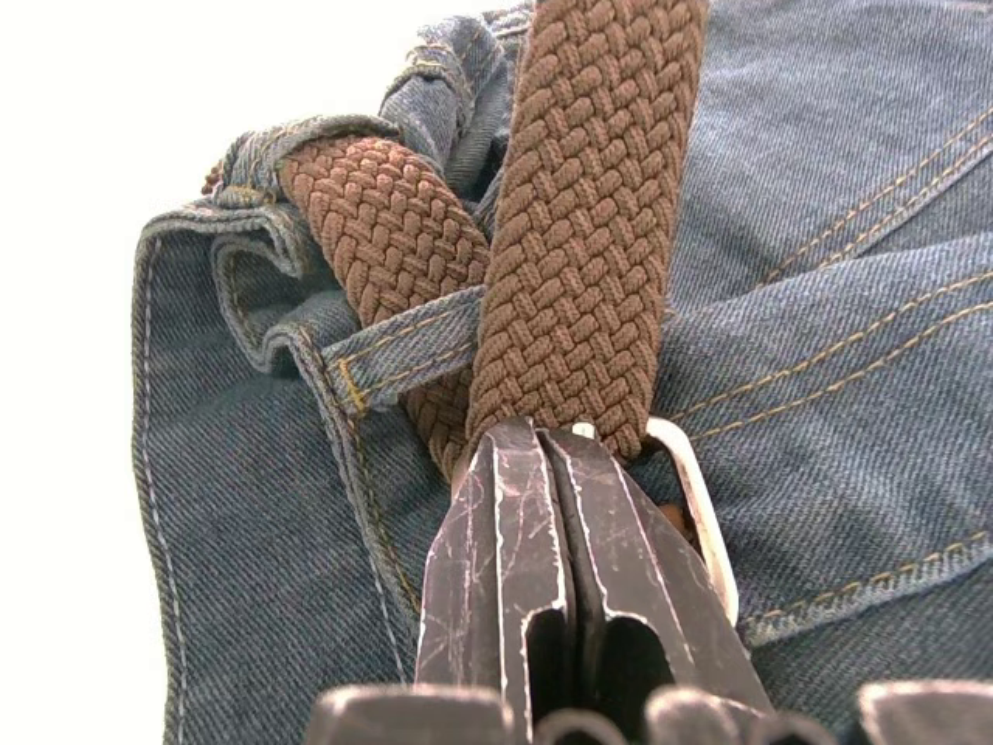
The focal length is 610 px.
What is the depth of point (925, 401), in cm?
9.6
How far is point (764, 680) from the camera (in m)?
0.084
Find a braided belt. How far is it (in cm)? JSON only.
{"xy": [574, 270], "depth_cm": 9.4}
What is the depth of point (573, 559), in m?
0.064
